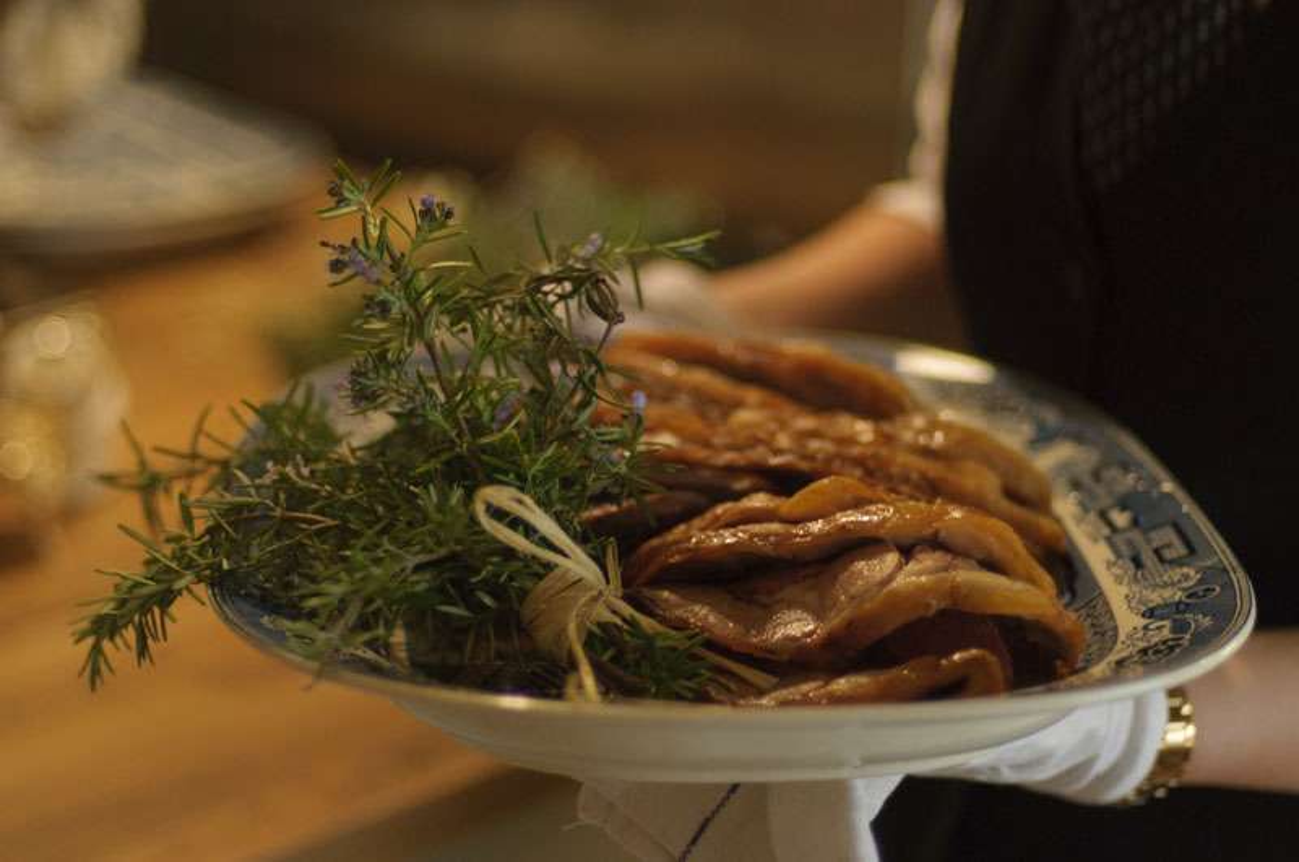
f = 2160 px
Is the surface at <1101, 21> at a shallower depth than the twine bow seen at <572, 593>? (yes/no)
No
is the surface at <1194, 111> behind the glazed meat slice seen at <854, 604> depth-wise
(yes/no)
Yes
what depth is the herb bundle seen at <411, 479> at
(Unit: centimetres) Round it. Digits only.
80
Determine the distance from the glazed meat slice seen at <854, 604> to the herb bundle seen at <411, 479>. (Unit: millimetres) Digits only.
170
